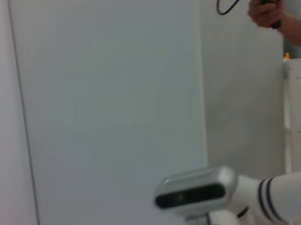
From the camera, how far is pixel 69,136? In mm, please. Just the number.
818
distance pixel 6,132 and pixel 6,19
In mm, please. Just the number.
233
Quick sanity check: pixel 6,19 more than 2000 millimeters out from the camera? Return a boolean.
False
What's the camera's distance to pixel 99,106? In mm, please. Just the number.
804
